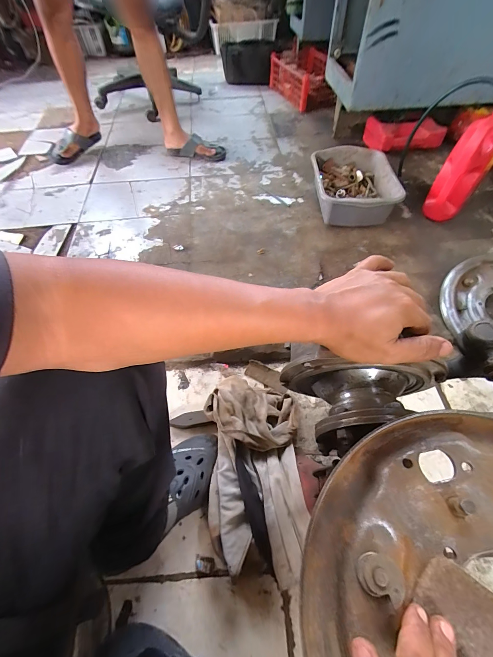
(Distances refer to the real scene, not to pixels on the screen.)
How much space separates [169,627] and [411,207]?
1.252 meters

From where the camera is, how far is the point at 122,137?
1.291m

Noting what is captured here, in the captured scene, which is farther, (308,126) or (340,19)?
(308,126)

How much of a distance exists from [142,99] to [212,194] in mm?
627

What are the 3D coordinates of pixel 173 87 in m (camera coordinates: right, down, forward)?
(-0.332, -1.091, 1.324)

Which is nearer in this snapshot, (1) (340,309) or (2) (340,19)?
(1) (340,309)

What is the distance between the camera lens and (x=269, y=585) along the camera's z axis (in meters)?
0.498

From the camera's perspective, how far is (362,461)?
0.277 meters

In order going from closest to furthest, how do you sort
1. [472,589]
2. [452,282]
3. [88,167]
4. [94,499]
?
[472,589], [94,499], [452,282], [88,167]

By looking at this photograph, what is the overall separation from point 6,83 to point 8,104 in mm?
259

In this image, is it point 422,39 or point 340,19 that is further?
point 340,19

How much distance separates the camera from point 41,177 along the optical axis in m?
1.104

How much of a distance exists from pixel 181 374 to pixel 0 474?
0.483 metres

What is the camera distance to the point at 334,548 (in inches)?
9.60

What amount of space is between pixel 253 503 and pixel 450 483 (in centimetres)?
33.2

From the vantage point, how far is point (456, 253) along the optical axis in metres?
0.851

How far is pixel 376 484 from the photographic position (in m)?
0.256

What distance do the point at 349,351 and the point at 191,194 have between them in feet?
3.280

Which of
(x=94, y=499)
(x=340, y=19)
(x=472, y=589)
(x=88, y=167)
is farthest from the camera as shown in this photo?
(x=88, y=167)

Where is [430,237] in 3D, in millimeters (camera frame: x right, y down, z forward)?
(583, -289, 928)

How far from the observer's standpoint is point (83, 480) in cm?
24.8

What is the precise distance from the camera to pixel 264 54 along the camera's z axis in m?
1.201

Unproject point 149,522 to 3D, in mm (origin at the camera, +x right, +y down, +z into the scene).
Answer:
(-143, 284, 430)
